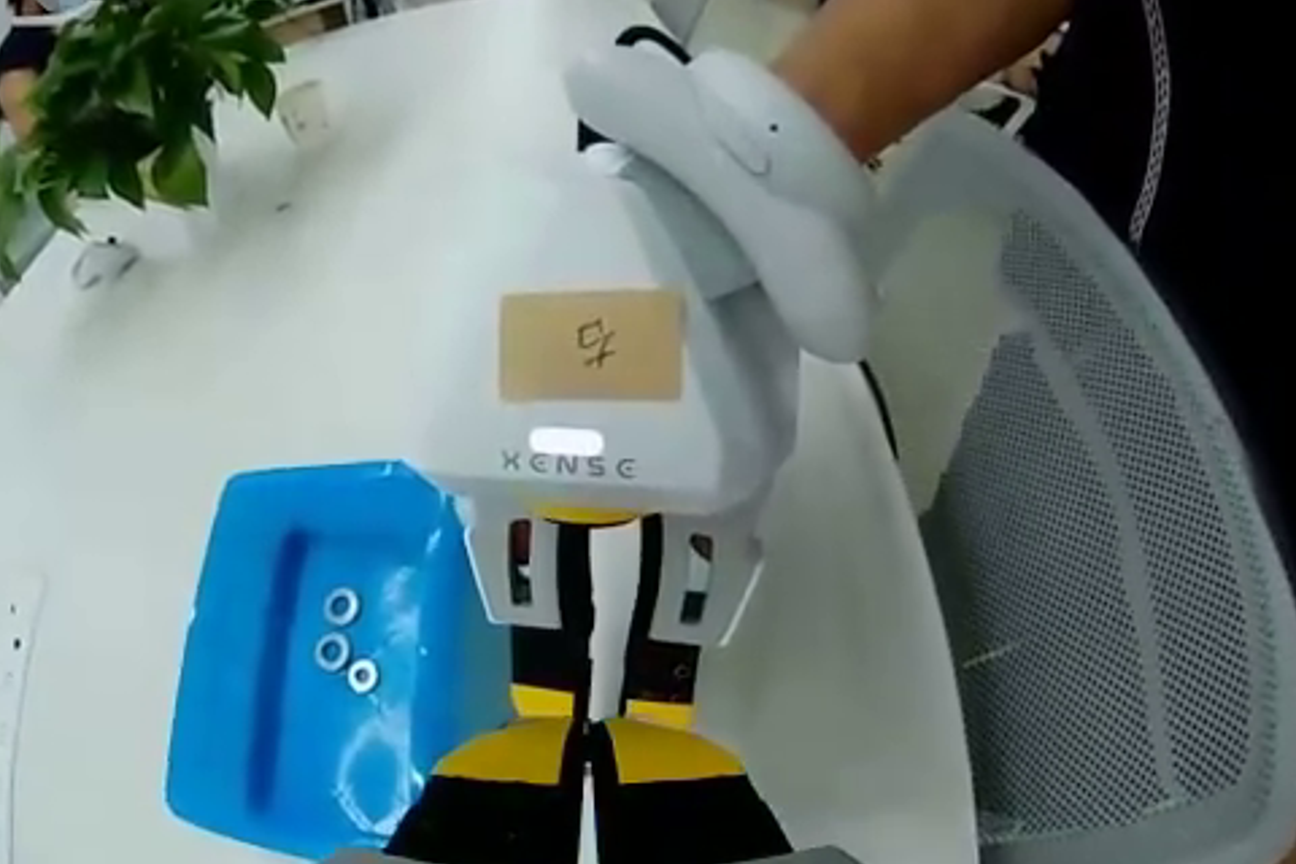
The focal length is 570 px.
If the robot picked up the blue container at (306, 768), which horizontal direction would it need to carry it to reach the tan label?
right
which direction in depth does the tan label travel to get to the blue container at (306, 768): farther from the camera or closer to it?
farther
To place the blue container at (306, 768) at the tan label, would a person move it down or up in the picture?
up
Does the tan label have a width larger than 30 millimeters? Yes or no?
no
